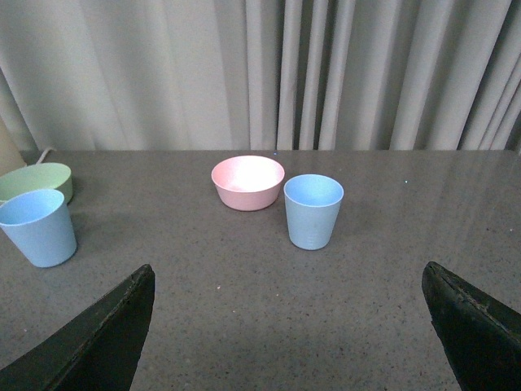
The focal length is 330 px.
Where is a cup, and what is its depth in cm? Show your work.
Location: (313, 195)
Edges: (313, 174), (313, 249)
Apparent size = 249 − 174 = 75 px
Actual size ≈ 10.4 cm
Depth = focal length × actual size ÷ apparent size = 330 × 10.4 ÷ 75 = 45.8 cm
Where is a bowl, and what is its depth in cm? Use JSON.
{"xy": [247, 181], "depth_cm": 59.2}
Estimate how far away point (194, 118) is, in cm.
68.9
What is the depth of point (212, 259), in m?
0.434
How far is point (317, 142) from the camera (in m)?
0.730
